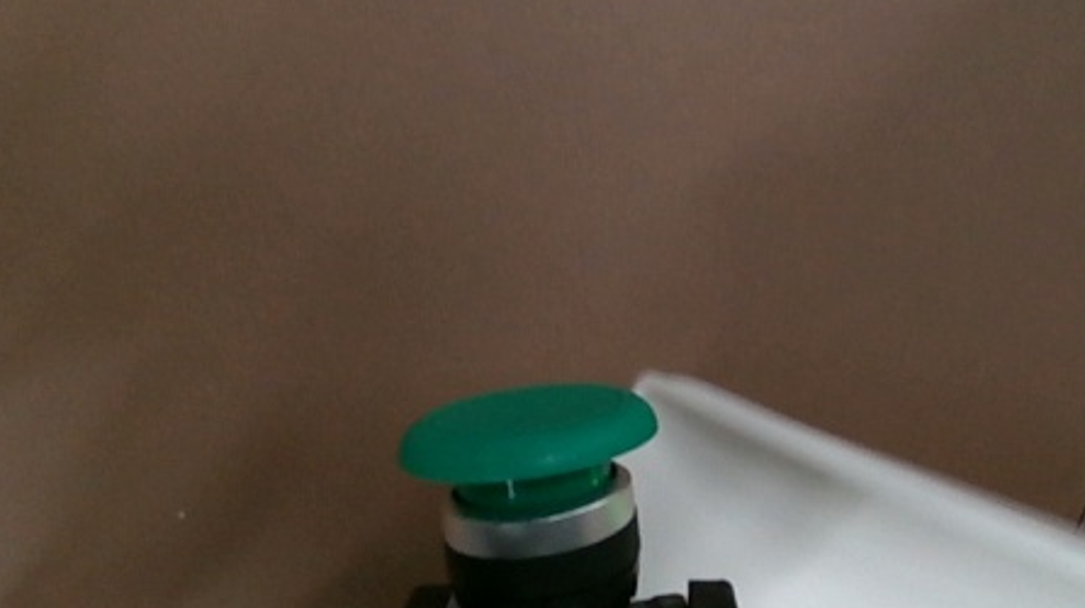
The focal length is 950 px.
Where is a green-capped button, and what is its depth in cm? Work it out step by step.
Pixel: (526, 453)
Opposite edges: (411, 472), (654, 431)
Size in the image = sqrt((654 - 411)^2 + (472 - 431)^2) = 246 px
Physical size ≈ 3.5 cm
Depth = focal length * physical size / size in the image = 950 * 3.5 / 246 = 13.5 cm
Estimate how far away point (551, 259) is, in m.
0.290
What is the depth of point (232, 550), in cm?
29.0
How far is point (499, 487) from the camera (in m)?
0.130
